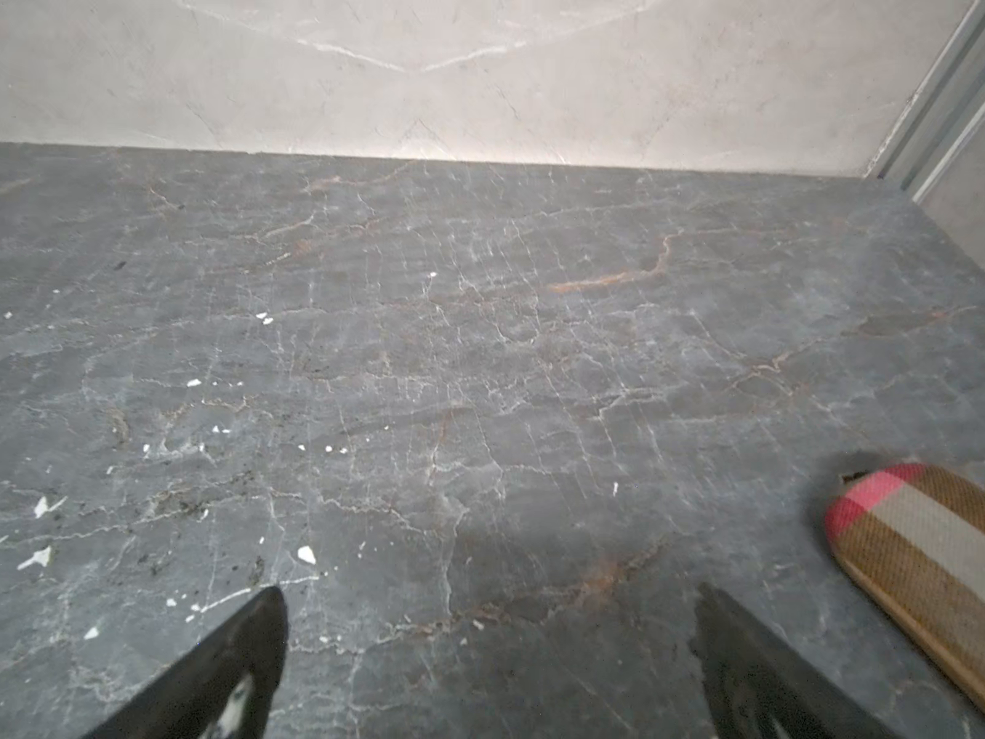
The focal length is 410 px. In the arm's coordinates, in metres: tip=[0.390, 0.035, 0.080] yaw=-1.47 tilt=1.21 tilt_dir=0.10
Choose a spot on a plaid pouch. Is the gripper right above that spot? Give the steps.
Plaid pouch: at (966, 589)
Where the gripper would land: (500, 666)
Offset right in the image ≈ 0.150 m
Offset up in the image ≈ 0.016 m
Image right, in the arm's axes = (cos(yaw), sin(yaw)) = (cos(-1.47), sin(-1.47)) = (0.101, -0.995)
Image up, in the arm's axes = (-sin(yaw), cos(yaw)) = (0.995, 0.101)
Move = offset right × image right + offset up × image up = 0.150 × (0.101, -0.995) + 0.016 × (0.995, 0.101) = (0.031, -0.148) m
New position = tip + move = (0.390, 0.035) + (0.031, -0.148) = (0.421, -0.113) m
Distance to move = √(0.031² + (-0.148)²) = 0.151 m
Lined up (within 0.02 m)? 0.151 ≥ 0.02, so no
